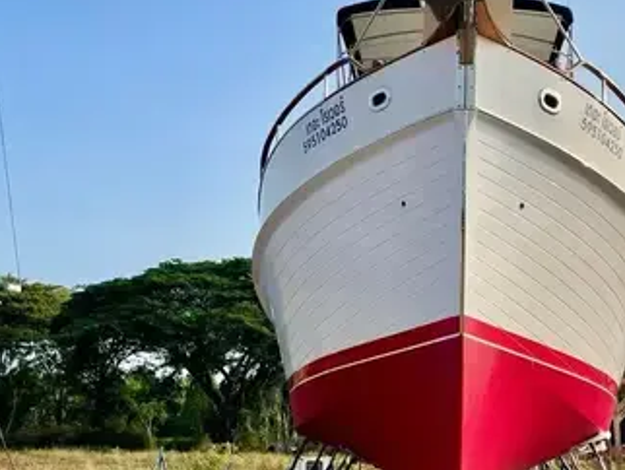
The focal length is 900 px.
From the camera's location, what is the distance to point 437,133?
6449 millimetres

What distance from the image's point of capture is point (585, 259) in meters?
6.88

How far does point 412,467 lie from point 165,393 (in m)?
36.3

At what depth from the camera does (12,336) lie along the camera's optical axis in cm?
4130

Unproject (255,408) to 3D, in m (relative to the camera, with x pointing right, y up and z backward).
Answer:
(-2.45, -7.59, -39.90)

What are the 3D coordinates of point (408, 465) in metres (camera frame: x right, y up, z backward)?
(0.74, -1.76, -6.87)

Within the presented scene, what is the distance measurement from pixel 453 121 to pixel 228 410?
112ft

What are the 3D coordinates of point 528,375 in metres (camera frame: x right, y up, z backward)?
(1.62, -1.05, -6.60)

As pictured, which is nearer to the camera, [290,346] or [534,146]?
[534,146]

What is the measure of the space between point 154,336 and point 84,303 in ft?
12.8

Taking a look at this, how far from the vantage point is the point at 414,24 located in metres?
9.85

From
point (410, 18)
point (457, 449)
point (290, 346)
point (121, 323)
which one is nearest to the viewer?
point (457, 449)

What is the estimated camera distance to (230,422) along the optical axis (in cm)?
3910

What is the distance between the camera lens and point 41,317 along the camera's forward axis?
42.1 m

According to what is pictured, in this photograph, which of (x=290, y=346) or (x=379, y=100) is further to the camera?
(x=290, y=346)

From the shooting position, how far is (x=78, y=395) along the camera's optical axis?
4145 centimetres

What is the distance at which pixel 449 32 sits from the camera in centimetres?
671

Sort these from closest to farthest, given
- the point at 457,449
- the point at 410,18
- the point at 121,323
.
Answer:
the point at 457,449
the point at 410,18
the point at 121,323

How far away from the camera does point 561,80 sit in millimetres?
6820

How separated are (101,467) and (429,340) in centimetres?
2101

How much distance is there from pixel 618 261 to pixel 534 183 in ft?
4.50

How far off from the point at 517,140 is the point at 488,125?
27cm

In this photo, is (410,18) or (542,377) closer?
(542,377)
